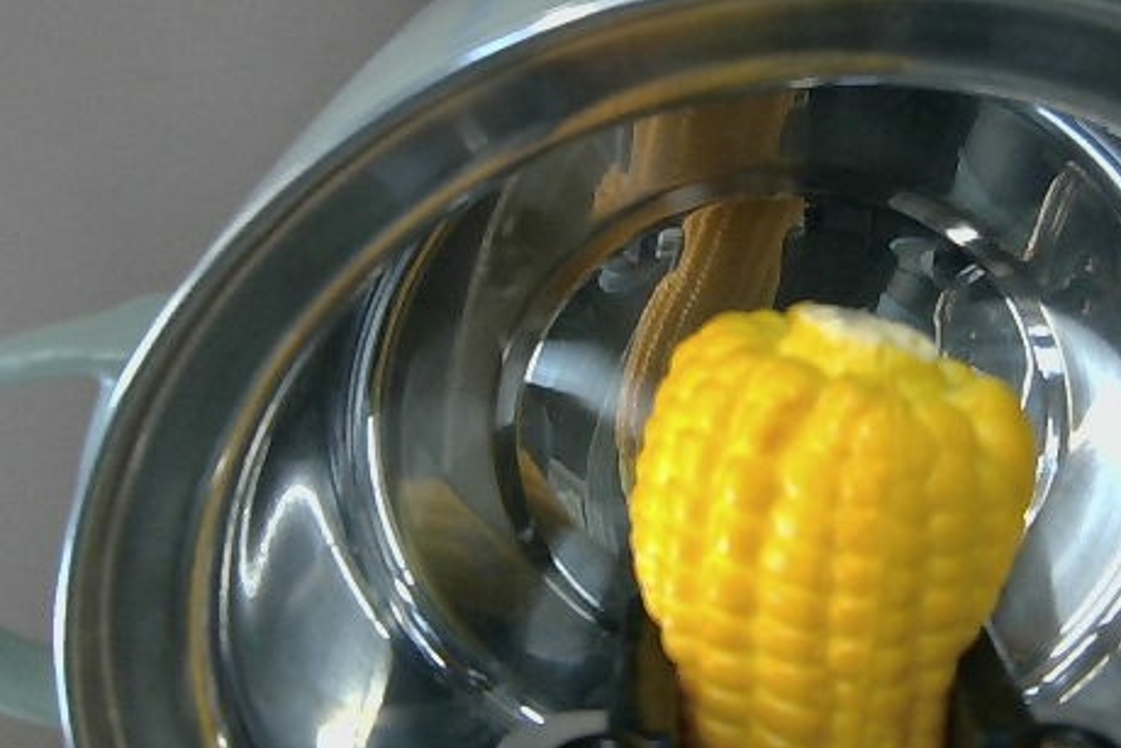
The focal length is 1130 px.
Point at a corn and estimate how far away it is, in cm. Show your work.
Position in the image: (834, 488)
Edge pixels: (637, 570), (1007, 570)
Apparent size = 1007 - 637 = 370 px
Real size ≈ 4.4 cm
Depth = focal length × real size / apparent size = 1130 × 4.4 / 370 = 13.4 cm
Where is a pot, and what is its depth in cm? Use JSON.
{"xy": [396, 408], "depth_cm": 22.3}
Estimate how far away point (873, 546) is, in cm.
12.3
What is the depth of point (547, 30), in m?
0.144
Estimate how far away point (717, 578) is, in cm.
12.5
